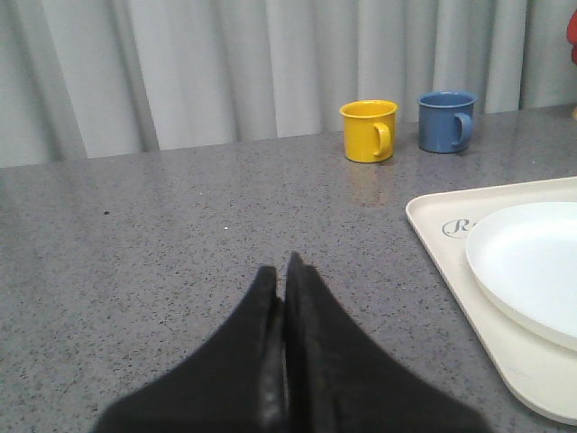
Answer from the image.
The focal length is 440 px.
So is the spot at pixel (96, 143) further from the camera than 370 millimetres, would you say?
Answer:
Yes.
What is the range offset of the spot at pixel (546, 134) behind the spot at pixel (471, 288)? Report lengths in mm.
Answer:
286 millimetres.
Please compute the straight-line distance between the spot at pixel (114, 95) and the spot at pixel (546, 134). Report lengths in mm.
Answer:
652 millimetres.
